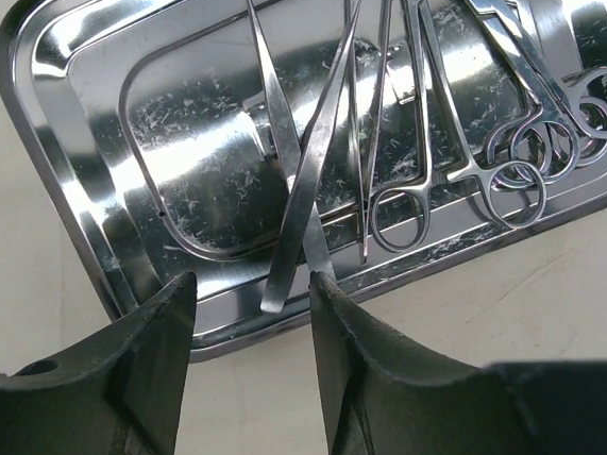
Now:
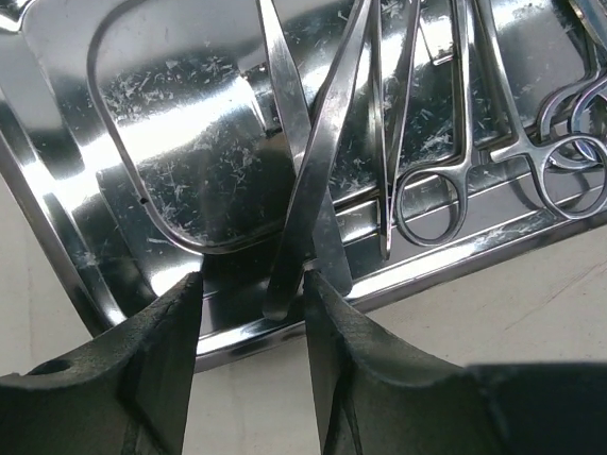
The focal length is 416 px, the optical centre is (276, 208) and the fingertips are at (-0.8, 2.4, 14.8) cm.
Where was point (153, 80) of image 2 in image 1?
[173, 115]
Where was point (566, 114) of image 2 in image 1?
[507, 144]
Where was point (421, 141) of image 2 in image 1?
[391, 165]
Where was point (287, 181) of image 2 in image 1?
[282, 198]
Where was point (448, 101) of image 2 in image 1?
[412, 133]
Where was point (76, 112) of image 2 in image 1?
[108, 140]
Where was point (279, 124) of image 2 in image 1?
[275, 151]
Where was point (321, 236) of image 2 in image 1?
[310, 243]
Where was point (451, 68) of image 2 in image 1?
[414, 107]
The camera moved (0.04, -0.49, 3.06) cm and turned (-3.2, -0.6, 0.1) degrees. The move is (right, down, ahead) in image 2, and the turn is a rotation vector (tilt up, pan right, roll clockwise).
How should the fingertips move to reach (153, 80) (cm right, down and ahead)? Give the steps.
Match in image 1: (173, 115)
Lens distortion: small
With the camera's turn undone = (173, 115) rotated by (3.2, 0.6, -0.1) degrees = (176, 91)
Parallax in x = 176 - 153 = 23 px
Pixels from centre = 176 - 276 = -100 px
Depth = (focal length · move right - pixels from centre · move ahead) / parallax = (416 · 0.04 - (-100) · 3.06) / 23 = (16.64 - (-306)) / 23 = 322.64 / 23 = 14.0 cm
Right of the camera = (x - centre x) · depth / focal length = (153 - 276) · 14.0 / 416 = -4.1 cm
Down from the camera = (y - centre y) · depth / focal length = (80 - 208) · 14.0 / 416 = -4.3 cm
From the fingertips = (right, down, depth) - fingertips = (-4.1, -4.3, 14.0) - (-0.8, 2.4, 14.8) = (-3.3, -6.7, -0.8) cm
Between the fingers? no
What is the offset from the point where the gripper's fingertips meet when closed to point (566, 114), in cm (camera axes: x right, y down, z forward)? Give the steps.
Match in image 1: (507, 144)
Lens distortion: small
With the camera's turn undone = (507, 144) rotated by (3.2, 0.6, -0.1) degrees = (515, 119)
Parallax in x = 515 - 566 = -51 px
Pixels from centre = 515 - 276 = 239 px
Depth = (focal length · move right - pixels from centre · move ahead) / parallax = (416 · 0.04 - 239 · 3.06) / (-51) = (16.64 - 731.34) / (-51) = -714.7 / (-51) = 14.0 cm
Right of the camera = (x - centre x) · depth / focal length = (566 - 276) · 14.0 / 416 = 9.8 cm
Down from the camera = (y - centre y) · depth / focal length = (114 - 208) · 14.0 / 416 = -3.2 cm
From the fingertips = (right, down, depth) - fingertips = (9.8, -3.2, 14.0) - (-0.8, 2.4, 14.8) = (10.6, -5.6, -0.8) cm
Between the fingers? no
